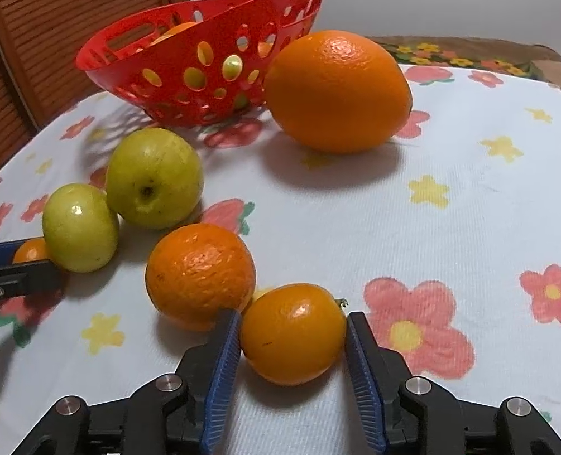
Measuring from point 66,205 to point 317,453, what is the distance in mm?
168

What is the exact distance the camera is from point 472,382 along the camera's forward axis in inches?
4.07

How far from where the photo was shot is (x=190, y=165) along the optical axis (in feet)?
0.575

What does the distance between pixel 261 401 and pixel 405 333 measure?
0.202 ft

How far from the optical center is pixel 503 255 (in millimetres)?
138

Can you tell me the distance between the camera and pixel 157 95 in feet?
0.755

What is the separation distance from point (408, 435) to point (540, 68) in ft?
4.412

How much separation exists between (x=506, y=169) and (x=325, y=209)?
0.118m

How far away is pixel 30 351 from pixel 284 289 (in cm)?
15.7

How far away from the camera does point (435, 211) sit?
0.166 m

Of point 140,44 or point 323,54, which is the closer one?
point 323,54

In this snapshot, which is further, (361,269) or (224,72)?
(224,72)

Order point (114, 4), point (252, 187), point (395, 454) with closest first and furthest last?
point (395, 454), point (252, 187), point (114, 4)

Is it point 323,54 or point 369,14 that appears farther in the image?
point 369,14

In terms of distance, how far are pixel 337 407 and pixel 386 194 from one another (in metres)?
0.116

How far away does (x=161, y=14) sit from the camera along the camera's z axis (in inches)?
13.28

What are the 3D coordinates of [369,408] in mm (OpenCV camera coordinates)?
(22, 45, 75)

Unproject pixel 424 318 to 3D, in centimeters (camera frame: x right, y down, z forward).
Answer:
(5.8, 3.7, 12.7)

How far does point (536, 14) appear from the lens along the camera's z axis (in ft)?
4.199

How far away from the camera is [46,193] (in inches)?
10.66

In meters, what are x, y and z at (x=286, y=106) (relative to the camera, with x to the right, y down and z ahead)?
(0.003, -0.070, 0.190)

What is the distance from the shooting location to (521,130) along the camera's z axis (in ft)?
0.667

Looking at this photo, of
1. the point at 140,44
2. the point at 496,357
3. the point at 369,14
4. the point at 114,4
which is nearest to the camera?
the point at 496,357
